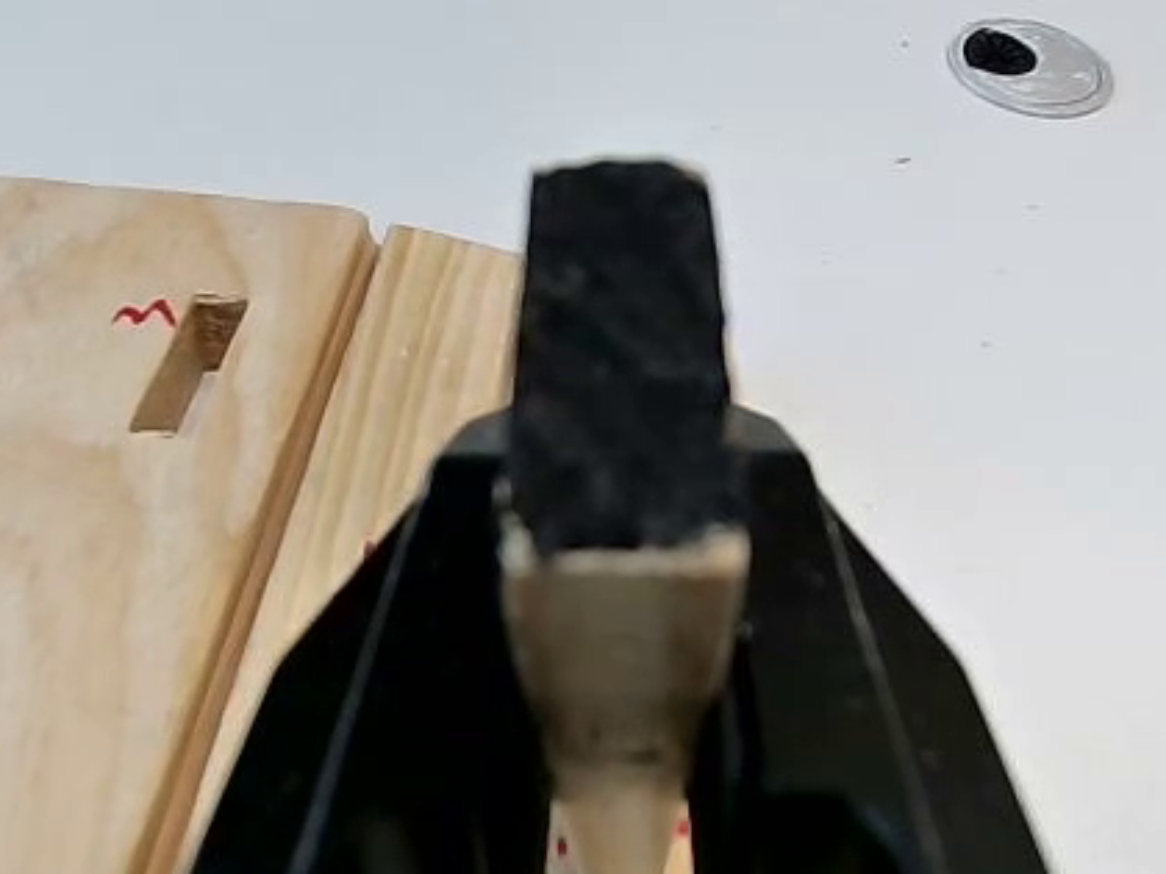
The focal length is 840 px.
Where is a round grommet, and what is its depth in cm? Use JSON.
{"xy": [1025, 67], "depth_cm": 30.5}
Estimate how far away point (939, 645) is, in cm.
6.6
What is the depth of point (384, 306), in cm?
19.0
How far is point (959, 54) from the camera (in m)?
0.308
